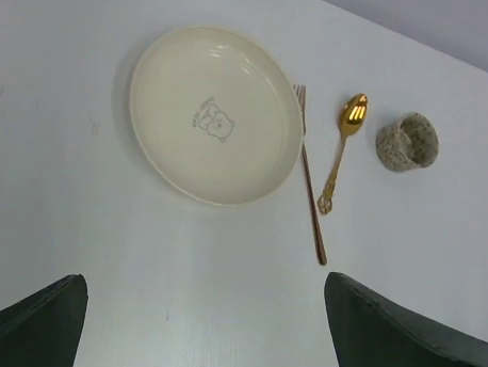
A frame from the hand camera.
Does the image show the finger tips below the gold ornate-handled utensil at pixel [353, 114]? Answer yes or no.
Yes.
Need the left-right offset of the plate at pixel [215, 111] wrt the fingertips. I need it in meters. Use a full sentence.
The left/right displacement of the plate at pixel [215, 111] relative to the tool tip is 0.012 m right.
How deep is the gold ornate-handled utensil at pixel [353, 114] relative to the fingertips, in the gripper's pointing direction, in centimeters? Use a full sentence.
The remaining forward travel before the fingers are even with the gold ornate-handled utensil at pixel [353, 114] is 35.7 cm.
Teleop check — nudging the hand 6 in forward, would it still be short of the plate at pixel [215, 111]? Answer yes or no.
Yes.
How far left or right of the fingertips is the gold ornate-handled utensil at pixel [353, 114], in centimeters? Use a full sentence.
The TCP must translate sideways to align with the gold ornate-handled utensil at pixel [353, 114], by 18.2 cm right.
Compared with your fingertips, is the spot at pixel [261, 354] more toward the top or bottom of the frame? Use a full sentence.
The spot at pixel [261, 354] is closer to the bottom edge than the fingertips.
